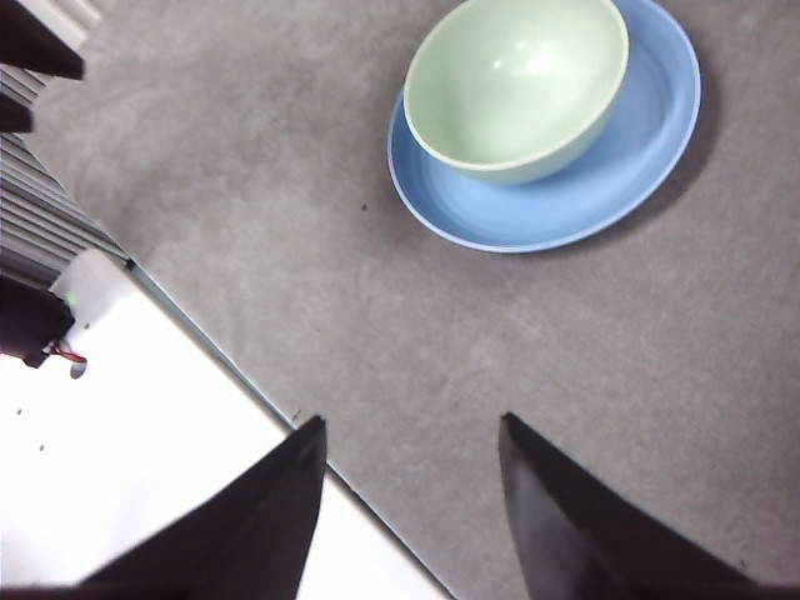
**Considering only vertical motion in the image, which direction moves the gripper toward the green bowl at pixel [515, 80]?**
Up

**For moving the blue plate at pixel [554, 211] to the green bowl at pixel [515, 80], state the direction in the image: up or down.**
Up

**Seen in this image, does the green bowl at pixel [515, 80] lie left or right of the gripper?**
Right

